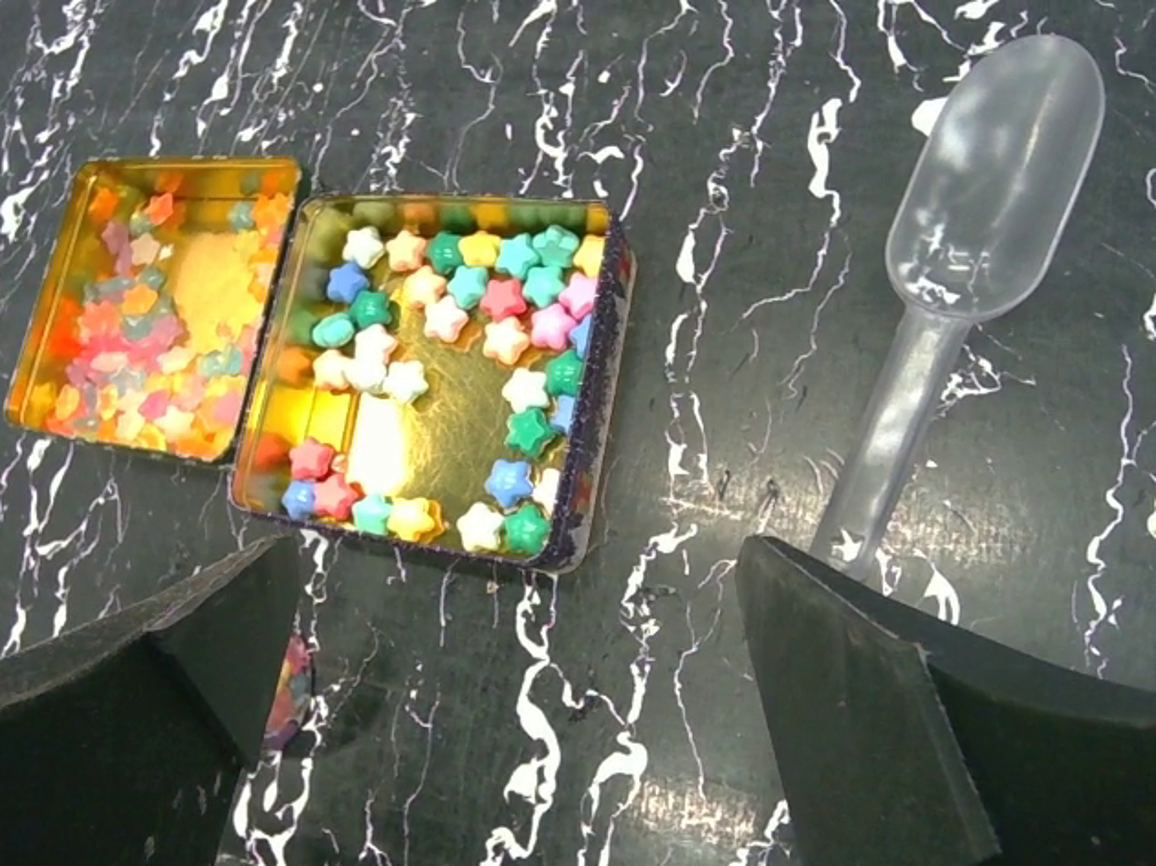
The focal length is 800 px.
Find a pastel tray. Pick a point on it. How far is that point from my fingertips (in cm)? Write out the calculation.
Where the fingertips would meet: at (517, 549), depth: about 14.9 cm
Pastel tray: at (420, 447), depth: about 41.7 cm
Forward = object depth - fingertip depth = 41.7 - 14.9 = 26.8 cm
Right of the fingertips: about -5.4 cm
Down from the fingertips: about -1.9 cm
Total distance = sqrt(forward^2 + right^2 + down^2) = sqrt(26.8^2 + (-5.4)^2 + (-1.9)^2) = 27.4 cm
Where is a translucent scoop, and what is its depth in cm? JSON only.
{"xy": [1014, 138], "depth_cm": 30.9}
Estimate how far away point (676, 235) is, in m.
0.399
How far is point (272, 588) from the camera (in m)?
0.134
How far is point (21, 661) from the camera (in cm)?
8.8
